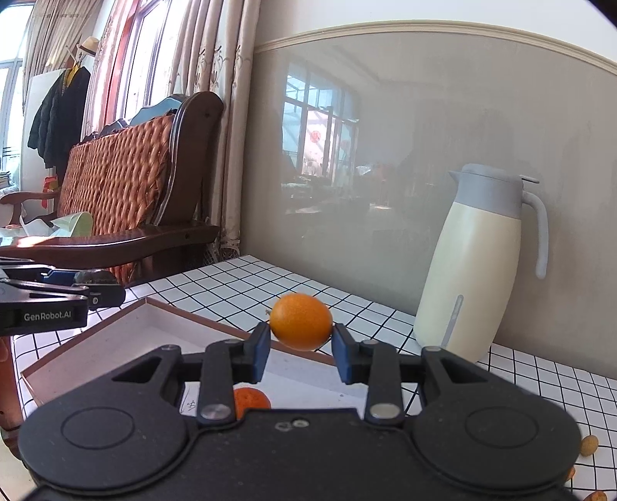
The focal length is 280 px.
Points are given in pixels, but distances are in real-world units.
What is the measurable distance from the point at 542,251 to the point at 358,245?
1.154 ft

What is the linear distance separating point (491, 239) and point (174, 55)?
96.3cm

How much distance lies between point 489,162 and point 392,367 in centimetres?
46.4

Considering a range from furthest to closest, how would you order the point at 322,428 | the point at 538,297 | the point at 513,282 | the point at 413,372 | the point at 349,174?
1. the point at 349,174
2. the point at 538,297
3. the point at 513,282
4. the point at 413,372
5. the point at 322,428

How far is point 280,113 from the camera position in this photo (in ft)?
1.99

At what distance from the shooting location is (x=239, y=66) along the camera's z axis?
0.58 metres

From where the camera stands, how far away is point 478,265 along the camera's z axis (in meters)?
0.31

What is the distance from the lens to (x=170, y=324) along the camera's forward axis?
1.126 ft

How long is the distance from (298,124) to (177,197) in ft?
1.06

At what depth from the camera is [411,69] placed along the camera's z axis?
0.42 meters

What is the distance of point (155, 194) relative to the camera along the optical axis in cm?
60.4

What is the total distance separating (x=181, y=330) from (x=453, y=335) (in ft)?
1.17

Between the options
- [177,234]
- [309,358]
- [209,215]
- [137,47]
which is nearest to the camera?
[309,358]

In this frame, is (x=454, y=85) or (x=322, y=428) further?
(x=454, y=85)

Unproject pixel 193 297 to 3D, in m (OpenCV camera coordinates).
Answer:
(-0.186, 0.061, 0.466)

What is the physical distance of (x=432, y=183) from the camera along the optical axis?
17.92 inches

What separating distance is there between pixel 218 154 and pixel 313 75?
0.30 meters

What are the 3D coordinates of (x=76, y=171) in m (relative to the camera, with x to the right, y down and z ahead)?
(-1.254, -0.505, 1.179)

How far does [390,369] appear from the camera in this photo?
0.08 meters

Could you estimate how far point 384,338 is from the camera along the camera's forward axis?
41.3 cm

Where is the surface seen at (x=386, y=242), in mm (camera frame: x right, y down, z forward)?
(160, -36, 527)

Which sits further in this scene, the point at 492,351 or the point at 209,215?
the point at 209,215

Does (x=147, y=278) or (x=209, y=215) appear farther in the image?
(x=209, y=215)
